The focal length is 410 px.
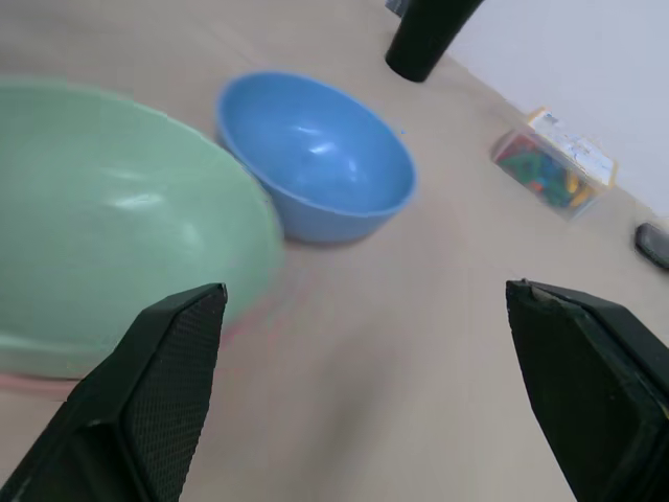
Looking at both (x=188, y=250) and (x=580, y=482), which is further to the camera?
(x=188, y=250)

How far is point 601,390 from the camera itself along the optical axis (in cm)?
6.4

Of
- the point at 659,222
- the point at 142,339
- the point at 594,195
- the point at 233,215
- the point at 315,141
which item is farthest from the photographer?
the point at 659,222

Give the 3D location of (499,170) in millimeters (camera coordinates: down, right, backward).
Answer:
(-94, 200, -484)

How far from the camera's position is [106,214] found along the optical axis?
21.0 centimetres

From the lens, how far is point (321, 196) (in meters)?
0.29

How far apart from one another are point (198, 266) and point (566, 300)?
0.17 metres

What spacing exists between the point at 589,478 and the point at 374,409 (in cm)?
15.6

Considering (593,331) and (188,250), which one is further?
(188,250)

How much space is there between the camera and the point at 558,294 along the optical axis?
81 mm

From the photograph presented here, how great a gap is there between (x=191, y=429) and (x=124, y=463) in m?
0.02

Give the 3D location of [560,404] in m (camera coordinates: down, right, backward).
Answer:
(0.028, 0.043, -0.075)

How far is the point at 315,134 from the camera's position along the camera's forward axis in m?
0.30

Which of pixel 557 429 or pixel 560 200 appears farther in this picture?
pixel 560 200

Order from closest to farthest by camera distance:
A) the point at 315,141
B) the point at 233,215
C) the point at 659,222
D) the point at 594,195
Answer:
1. the point at 233,215
2. the point at 315,141
3. the point at 594,195
4. the point at 659,222

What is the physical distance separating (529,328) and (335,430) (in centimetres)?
13.8

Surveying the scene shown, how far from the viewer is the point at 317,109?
301 mm

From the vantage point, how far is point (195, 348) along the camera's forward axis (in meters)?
0.08

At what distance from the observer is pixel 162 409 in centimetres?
6.6

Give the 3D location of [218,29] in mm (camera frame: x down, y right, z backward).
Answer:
(-217, -108, -401)

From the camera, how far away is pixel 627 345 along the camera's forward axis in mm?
64

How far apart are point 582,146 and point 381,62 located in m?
0.26

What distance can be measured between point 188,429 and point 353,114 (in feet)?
0.89
